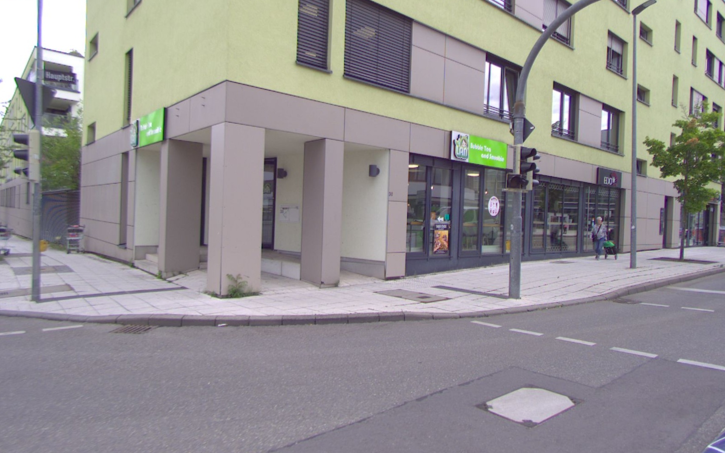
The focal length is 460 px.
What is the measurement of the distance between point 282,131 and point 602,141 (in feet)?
49.2

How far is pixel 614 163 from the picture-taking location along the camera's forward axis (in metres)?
19.6

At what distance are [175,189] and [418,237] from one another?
752 centimetres

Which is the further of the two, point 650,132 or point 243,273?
point 650,132

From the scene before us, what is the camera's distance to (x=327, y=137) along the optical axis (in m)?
10.0

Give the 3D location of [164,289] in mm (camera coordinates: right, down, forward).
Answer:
(-4054, 1235, 9284)

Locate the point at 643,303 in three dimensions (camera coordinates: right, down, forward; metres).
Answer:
(5.37, 1.41, 8.81)

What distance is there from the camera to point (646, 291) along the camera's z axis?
10.3 metres

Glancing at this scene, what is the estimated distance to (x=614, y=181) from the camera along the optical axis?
19.4 meters

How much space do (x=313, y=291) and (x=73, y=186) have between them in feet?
67.9

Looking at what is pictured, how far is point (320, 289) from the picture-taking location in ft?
31.4

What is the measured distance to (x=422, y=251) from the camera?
12391 millimetres

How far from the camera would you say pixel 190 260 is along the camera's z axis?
11331 millimetres

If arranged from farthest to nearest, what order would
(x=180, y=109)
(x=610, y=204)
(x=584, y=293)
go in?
1. (x=610, y=204)
2. (x=180, y=109)
3. (x=584, y=293)

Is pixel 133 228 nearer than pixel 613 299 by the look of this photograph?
No

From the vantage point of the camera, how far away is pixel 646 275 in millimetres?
12022

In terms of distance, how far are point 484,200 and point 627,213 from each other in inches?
326

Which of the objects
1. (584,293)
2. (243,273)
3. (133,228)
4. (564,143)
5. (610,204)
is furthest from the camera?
(610,204)

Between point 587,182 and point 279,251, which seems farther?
point 587,182

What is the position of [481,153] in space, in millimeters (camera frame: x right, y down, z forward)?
(3517, -2096, 13488)

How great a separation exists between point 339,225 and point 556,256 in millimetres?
10268

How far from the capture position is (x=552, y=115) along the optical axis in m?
19.3

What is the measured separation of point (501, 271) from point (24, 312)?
424 inches
